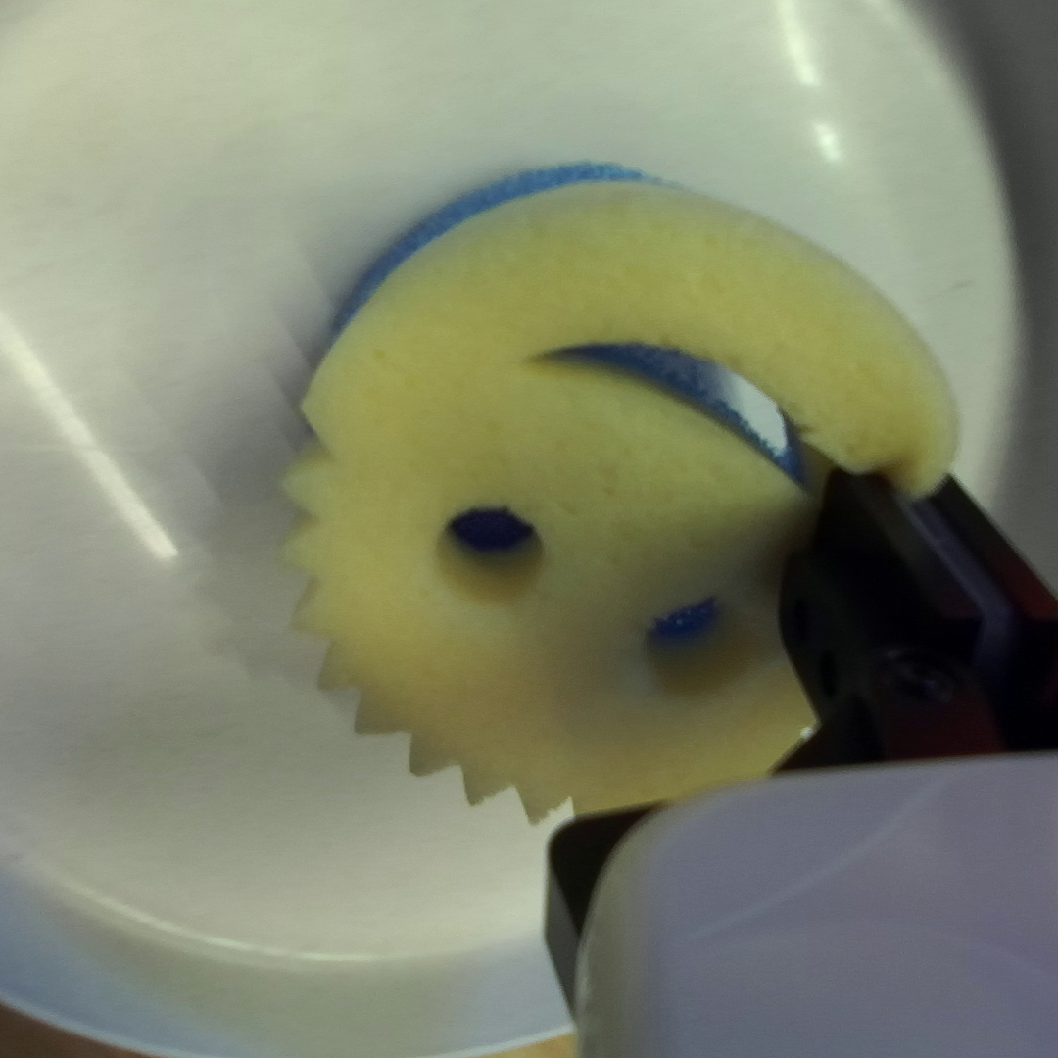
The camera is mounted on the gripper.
- Estimate the camera's range to the plate.
1: 11 cm
2: 19 cm
- 2
- Give your best guess for how wide the sponge is.
1: 12 cm
2: 7 cm
- 2
- How much is the distance from the sponge at (586, 432) to the plate at (20, 785)?
1: 13 cm
2: 19 cm
- 1
